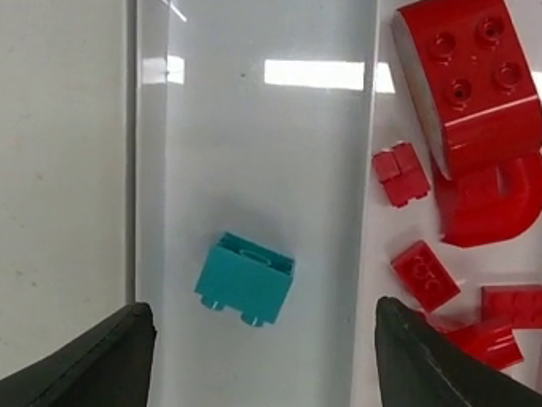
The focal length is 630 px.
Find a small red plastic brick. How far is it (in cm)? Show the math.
Position in the image: (418, 267)
Edges: (406, 250), (444, 303)
Span in the image = sqrt((444 - 406)**2 + (303 - 250)**2) = 65 px
Physical span ~ 2.6 cm
Distance = focal length * physical span / span in the image = 630 * 2.6 / 65 = 25.2 cm
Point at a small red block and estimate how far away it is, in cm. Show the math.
Position in the image: (397, 165)
Edges: (389, 150), (412, 199)
Span in the image = sqrt((412 - 389)**2 + (199 - 150)**2) = 54 px
Physical span ~ 2.0 cm
Distance = focal length * physical span / span in the image = 630 * 2.0 / 54 = 23.3 cm
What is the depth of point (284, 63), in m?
0.245
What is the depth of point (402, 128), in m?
0.246
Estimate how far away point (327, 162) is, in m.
0.250
